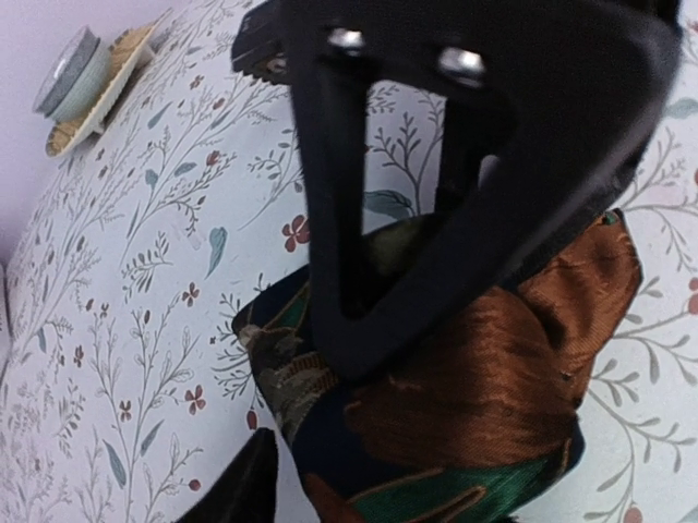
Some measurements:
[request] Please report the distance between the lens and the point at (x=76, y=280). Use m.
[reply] Approximately 0.251m.
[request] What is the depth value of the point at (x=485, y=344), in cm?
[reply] I'd say 6.4cm.
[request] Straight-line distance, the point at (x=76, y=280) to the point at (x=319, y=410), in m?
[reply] They're about 0.279m apart.
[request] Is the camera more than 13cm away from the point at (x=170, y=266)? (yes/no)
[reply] Yes.
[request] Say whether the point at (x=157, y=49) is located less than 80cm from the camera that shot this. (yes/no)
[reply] Yes.
